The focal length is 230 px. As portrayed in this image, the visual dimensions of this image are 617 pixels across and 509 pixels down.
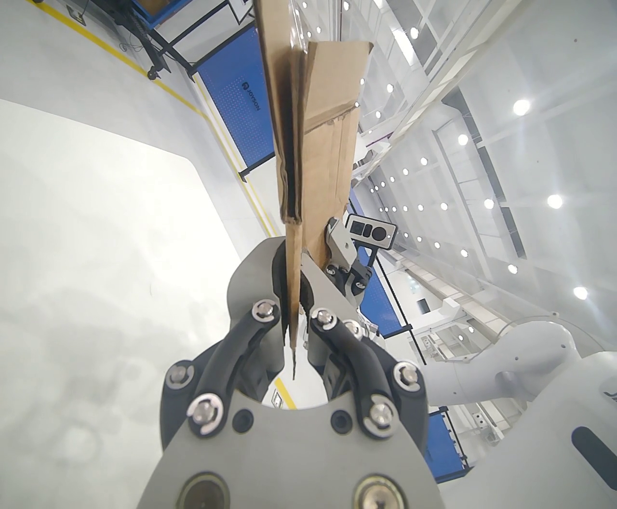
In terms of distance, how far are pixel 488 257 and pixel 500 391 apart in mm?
6427

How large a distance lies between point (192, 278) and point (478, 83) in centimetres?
516.3

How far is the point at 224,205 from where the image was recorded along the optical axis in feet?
7.362

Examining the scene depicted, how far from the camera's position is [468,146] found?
428.7cm

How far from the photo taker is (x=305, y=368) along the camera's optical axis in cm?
227.5

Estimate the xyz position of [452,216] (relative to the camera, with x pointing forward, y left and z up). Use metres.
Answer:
(5.589, -3.902, 1.043)

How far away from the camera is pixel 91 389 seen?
0.230 m

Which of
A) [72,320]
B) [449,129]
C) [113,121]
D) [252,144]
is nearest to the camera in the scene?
[72,320]

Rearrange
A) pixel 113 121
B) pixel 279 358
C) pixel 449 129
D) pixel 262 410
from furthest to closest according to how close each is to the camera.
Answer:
pixel 449 129 → pixel 113 121 → pixel 279 358 → pixel 262 410

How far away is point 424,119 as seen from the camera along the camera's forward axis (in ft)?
16.033

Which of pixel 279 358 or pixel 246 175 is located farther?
pixel 246 175

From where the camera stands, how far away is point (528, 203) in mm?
3720

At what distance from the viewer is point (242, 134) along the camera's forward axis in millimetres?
2975

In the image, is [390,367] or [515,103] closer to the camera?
[390,367]

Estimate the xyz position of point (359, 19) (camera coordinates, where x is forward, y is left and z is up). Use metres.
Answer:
(4.194, -1.261, 4.693)

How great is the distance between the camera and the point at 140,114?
1559 mm

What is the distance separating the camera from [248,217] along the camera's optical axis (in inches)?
107.56

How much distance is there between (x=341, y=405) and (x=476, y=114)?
5.462 metres

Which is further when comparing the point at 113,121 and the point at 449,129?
the point at 449,129

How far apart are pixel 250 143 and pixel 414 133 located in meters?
4.471

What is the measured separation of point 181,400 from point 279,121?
0.088 meters

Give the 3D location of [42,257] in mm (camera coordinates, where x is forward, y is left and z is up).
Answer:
(234, 278, 1)

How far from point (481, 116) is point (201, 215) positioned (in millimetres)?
5151
